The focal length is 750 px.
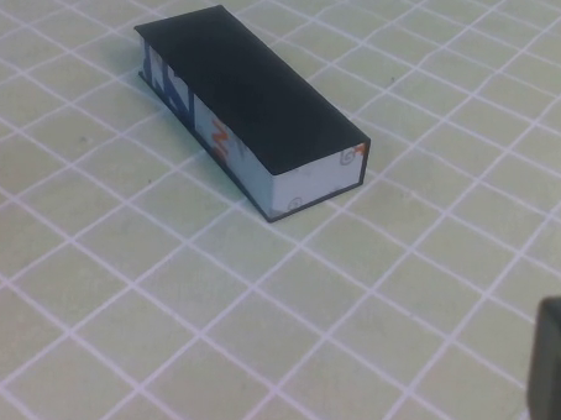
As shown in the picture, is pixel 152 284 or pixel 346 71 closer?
pixel 152 284

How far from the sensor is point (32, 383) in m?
0.351

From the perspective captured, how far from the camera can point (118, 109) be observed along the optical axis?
50.3 centimetres

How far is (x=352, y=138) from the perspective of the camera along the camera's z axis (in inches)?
16.86

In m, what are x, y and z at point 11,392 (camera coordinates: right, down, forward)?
(-0.122, 0.083, 0.347)

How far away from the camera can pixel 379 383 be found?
0.358 metres

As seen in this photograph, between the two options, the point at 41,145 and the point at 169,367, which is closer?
the point at 169,367

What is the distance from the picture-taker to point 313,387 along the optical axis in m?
0.355

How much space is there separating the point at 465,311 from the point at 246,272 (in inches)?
4.71

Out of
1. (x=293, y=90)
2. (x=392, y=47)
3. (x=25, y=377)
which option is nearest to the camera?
(x=25, y=377)

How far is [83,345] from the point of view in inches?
14.74

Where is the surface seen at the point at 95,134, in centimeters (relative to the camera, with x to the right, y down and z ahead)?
(-11.8, -4.8, 48.6)

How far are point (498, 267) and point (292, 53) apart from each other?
237mm

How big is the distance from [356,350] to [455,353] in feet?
0.163

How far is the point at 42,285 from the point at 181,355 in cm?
8.8

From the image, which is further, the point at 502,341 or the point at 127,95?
the point at 127,95

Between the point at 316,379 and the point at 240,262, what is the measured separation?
0.089 m

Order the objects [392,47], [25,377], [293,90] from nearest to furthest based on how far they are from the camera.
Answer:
1. [25,377]
2. [293,90]
3. [392,47]

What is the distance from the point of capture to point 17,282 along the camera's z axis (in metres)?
0.403

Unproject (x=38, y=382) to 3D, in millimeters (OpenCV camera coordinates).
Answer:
(-111, 80, 352)

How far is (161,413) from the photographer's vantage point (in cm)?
34.7

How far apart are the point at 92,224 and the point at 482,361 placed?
8.95 inches

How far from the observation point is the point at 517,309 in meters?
0.393
